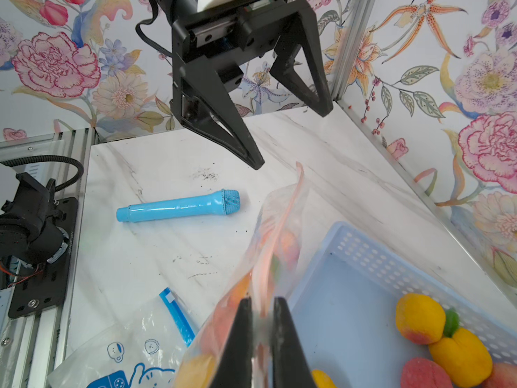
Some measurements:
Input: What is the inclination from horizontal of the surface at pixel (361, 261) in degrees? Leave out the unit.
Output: 84
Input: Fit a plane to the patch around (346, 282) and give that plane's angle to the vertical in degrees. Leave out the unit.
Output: 88
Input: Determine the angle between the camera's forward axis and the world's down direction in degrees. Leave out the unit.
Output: 36
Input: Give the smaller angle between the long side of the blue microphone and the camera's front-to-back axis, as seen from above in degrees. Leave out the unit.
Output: 81
